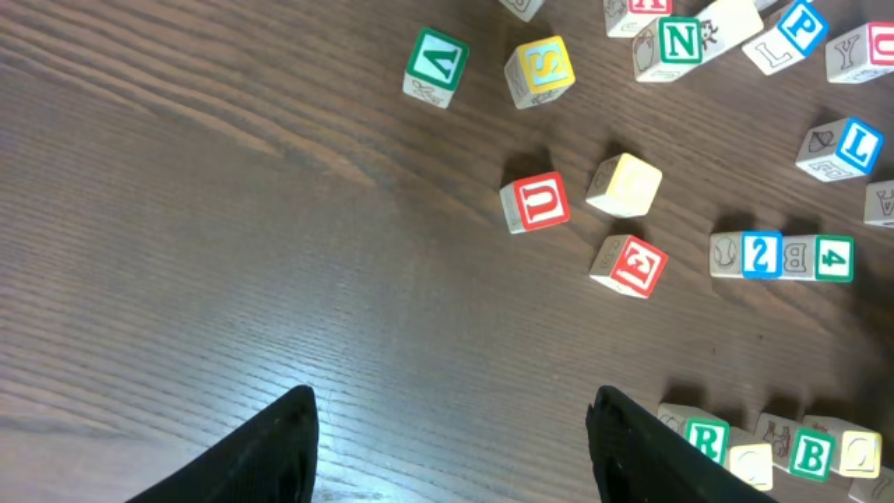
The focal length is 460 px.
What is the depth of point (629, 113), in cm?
30.9
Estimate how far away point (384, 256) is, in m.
0.284
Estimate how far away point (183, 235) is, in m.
0.267
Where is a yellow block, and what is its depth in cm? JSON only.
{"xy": [545, 57], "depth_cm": 26.9}
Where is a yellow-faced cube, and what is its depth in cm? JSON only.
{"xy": [625, 183], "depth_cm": 27.5}
